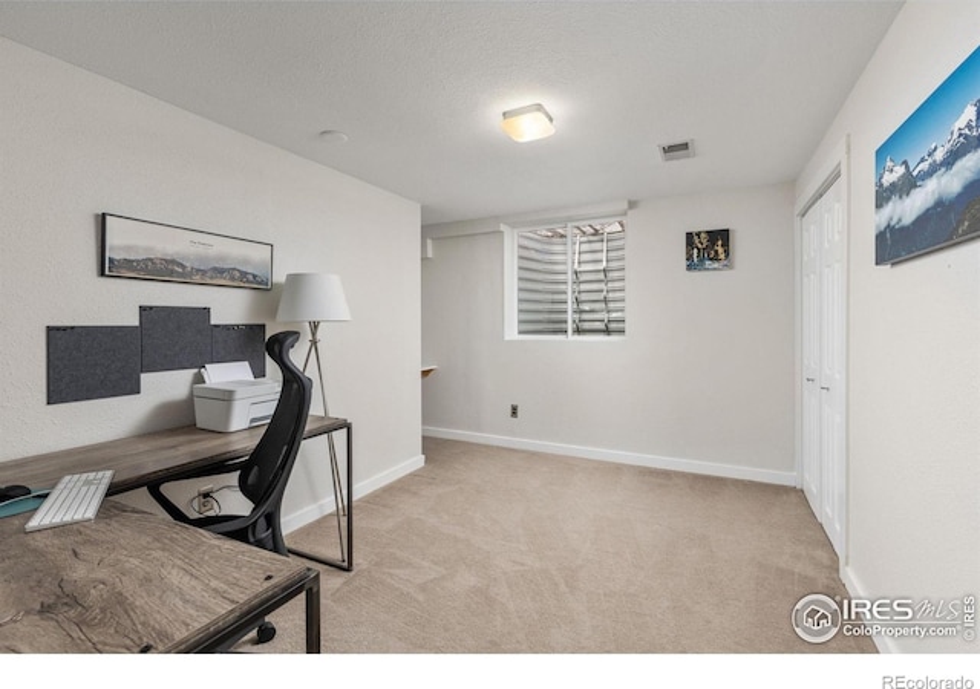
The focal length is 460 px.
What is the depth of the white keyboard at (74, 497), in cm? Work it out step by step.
Edge pixels: (25, 530), (113, 471)
Physical span ≈ 30.0 cm
Span in the image = √((113 − 25)² + (530 − 471)²) = 106 px
Distance from the camera = focal length × physical span ÷ span in the image = 460 × 30.0 ÷ 106 = 130.2 cm
